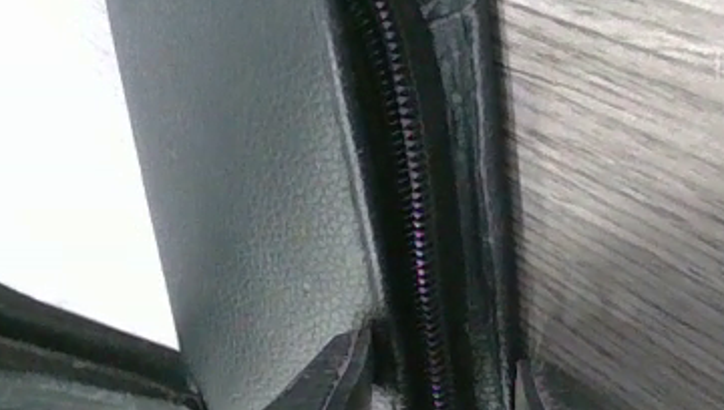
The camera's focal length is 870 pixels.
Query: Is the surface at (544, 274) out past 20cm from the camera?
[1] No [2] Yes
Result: 1
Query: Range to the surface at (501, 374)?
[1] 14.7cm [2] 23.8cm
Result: 1
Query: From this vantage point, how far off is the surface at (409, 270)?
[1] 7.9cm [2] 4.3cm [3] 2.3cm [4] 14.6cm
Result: 4
